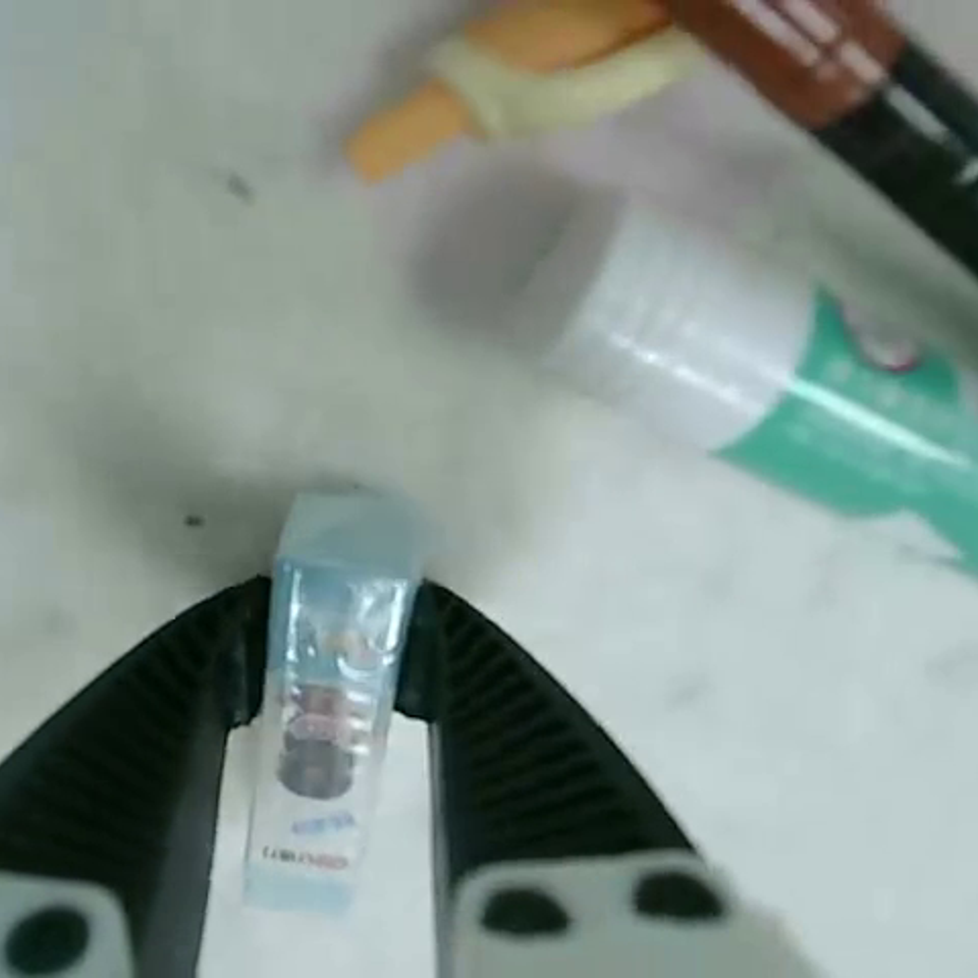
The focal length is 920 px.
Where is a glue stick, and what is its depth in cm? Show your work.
Position in the image: (671, 324)
Opposite edges: (741, 465), (826, 292)
Apparent size = sqrt((826 - 741)^2 + (465 - 292)^2) = 193 px
Physical size ≈ 2.0 cm
Depth = focal length * physical size / apparent size = 920 * 2.0 / 193 = 9.5 cm
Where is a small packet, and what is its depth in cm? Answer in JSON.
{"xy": [349, 561], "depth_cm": 10.7}
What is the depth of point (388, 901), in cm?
14.9
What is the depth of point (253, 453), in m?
0.116
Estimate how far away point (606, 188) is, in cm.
10.0
